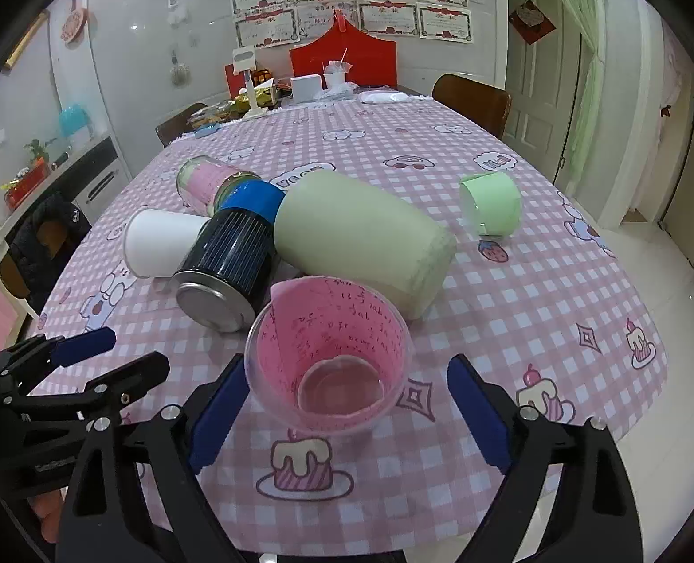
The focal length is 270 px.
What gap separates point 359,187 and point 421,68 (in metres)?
1.306

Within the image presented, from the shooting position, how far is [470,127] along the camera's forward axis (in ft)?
1.536

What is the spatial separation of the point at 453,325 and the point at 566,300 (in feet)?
0.379

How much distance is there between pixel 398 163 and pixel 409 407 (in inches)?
12.32

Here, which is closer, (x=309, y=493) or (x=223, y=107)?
(x=309, y=493)

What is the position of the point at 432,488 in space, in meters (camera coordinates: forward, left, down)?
(0.111, -0.046, 0.111)

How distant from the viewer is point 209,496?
11.0 centimetres

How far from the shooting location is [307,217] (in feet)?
0.534

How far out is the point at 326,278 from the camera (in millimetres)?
124

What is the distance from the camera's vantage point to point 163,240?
0.635 feet

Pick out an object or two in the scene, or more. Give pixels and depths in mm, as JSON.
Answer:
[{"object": "large pale green cup", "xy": [362, 234], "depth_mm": 149}, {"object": "white paper cup", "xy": [158, 247], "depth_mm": 194}, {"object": "small green cup", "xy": [491, 207], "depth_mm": 202}, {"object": "pink jar", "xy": [207, 185], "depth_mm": 232}, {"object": "pink checked tablecloth", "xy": [548, 305], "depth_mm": 179}]

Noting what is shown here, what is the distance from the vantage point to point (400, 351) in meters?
0.109

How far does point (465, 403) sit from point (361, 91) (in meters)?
0.959

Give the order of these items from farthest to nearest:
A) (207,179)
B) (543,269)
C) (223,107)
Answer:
(223,107), (207,179), (543,269)

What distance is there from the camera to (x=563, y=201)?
0.276 m

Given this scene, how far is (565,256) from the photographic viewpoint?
0.699ft

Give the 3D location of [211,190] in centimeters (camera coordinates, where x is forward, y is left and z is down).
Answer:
(22.5, 12.7, -8.5)

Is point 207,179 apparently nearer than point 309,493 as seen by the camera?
No
